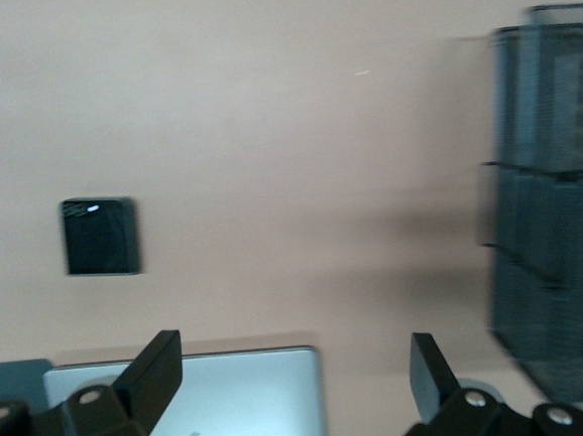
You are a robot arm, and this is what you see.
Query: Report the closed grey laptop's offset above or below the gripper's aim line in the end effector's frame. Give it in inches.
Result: down: 7.4 in
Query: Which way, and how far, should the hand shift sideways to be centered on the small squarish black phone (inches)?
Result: left: 8.9 in
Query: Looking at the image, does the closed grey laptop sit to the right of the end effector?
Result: no
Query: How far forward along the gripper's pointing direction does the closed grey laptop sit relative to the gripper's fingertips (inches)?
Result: 10.1 in
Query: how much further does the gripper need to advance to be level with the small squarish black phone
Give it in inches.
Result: 9.8 in
